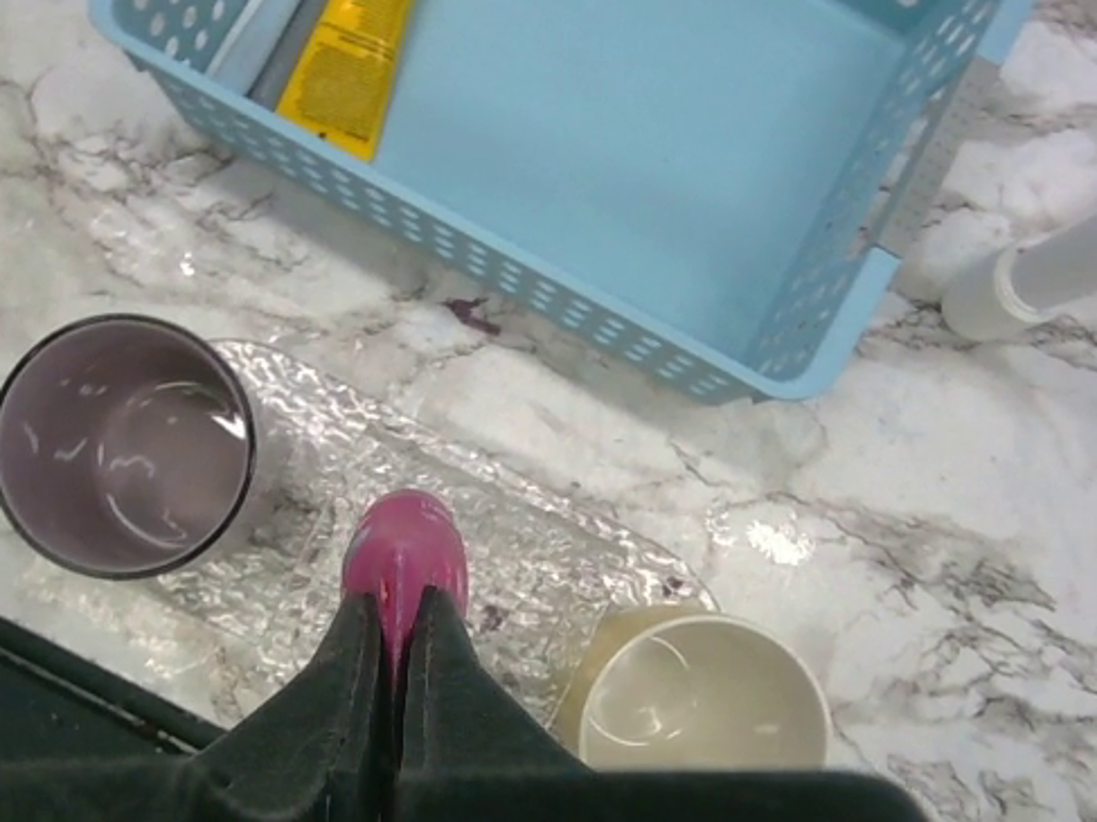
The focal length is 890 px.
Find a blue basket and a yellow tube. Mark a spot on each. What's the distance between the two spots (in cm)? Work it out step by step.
Blue basket: pixel (679, 149), depth ~ 39.0 cm
Yellow tube: pixel (339, 88), depth ~ 37.7 cm
Gap across the image ~ 15.1 cm
Depth gap = 39.0 - 37.7 = 1.3 cm
Total distance = sqrt(gap across the image**2 + depth gap**2) = sqrt(15.1**2 + 1.3**2) = 15.2 cm
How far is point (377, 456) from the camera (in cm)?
38.4
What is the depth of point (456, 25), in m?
0.392
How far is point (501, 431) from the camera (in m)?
0.386
